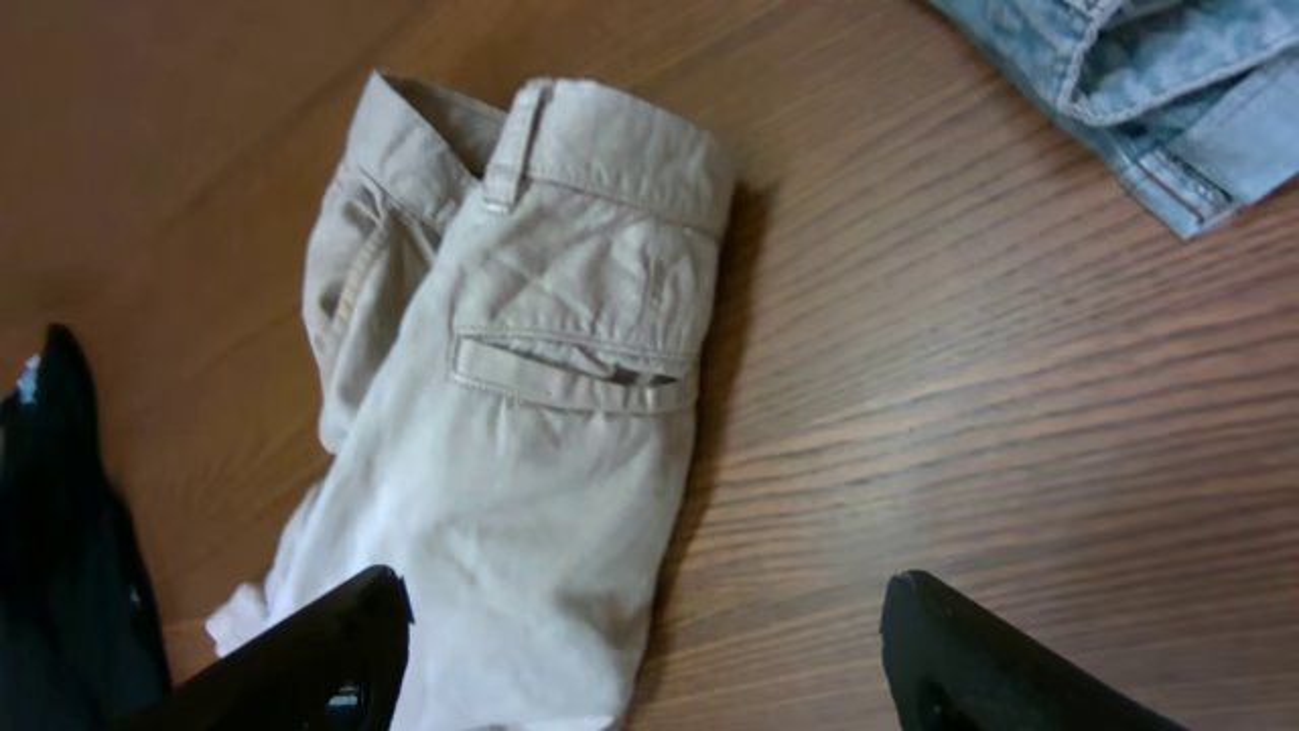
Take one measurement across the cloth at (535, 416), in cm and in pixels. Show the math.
Actual size: about 17.8 cm
Edges: (316, 358), (689, 457)
Size in the image = sqrt((689 - 316)^2 + (457 - 358)^2) = 386 px
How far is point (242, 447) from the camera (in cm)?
53.8
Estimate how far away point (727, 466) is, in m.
0.327
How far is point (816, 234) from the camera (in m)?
0.315
